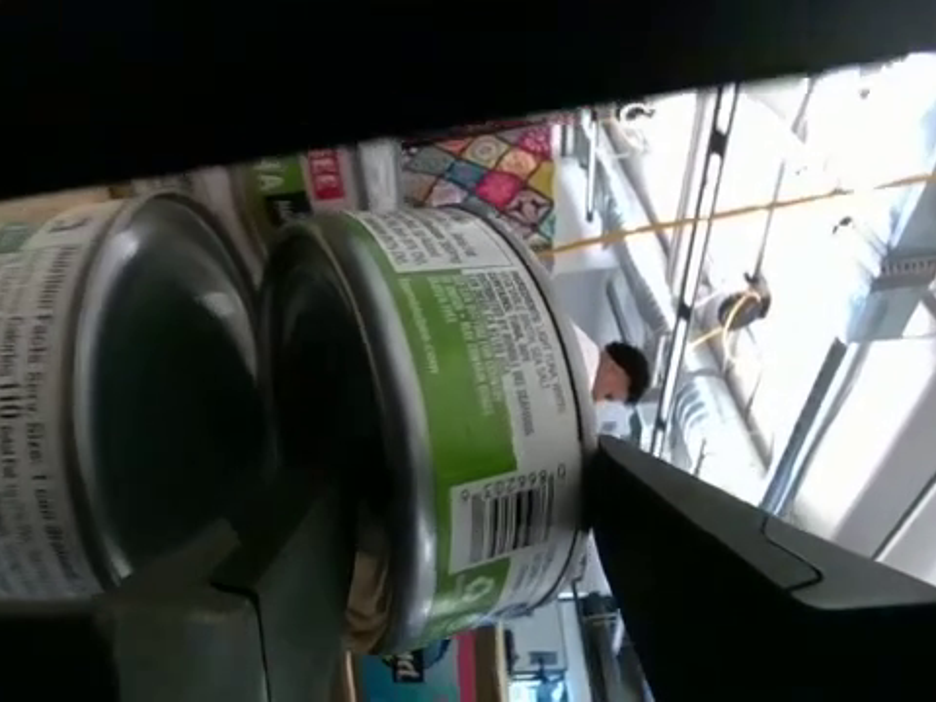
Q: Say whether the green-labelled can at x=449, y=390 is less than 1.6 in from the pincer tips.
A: yes
